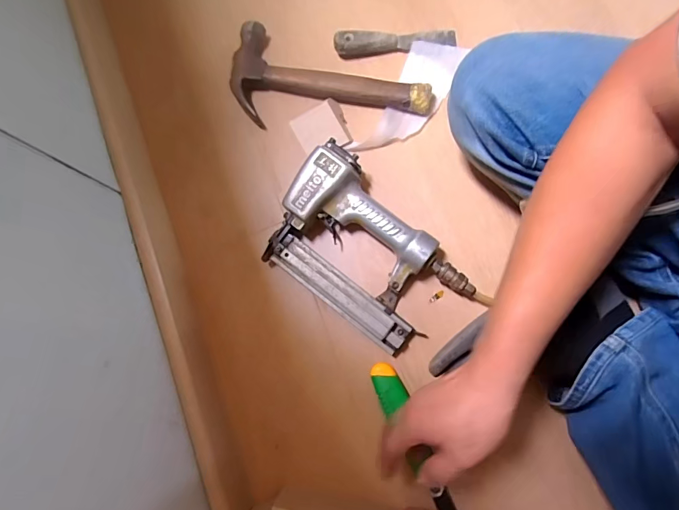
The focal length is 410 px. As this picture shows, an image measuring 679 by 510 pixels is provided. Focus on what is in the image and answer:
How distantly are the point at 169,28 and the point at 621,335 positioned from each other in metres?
0.81

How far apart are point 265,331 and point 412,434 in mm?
238

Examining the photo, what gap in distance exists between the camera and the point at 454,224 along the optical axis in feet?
1.83

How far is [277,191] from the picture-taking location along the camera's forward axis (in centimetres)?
58.5

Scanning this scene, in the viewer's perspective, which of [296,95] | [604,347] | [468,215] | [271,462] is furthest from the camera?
[296,95]

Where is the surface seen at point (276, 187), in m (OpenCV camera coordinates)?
(-0.087, -0.095, 0.586)

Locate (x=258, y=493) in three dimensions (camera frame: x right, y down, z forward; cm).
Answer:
(-9.6, 28.4, 50.0)

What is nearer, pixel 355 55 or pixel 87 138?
pixel 355 55

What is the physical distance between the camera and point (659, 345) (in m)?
0.40

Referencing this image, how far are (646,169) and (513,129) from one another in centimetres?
14.2

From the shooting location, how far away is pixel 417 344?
0.52 meters

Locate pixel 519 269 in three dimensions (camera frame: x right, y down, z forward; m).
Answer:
(0.151, 0.012, 0.335)

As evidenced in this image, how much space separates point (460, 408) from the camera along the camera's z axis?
0.34 m

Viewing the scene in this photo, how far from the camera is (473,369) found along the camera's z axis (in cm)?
34.9

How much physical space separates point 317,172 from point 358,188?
0.181 feet

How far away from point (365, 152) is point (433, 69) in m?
0.18

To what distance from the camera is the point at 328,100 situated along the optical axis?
23.30 inches

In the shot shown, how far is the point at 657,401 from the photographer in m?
0.39

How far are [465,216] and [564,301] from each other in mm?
254

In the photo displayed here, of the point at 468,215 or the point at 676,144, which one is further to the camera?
the point at 468,215

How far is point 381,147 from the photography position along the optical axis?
1.915 ft

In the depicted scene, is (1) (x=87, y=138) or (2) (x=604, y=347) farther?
(1) (x=87, y=138)

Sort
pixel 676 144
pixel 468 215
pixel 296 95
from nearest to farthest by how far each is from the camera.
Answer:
pixel 676 144 → pixel 468 215 → pixel 296 95
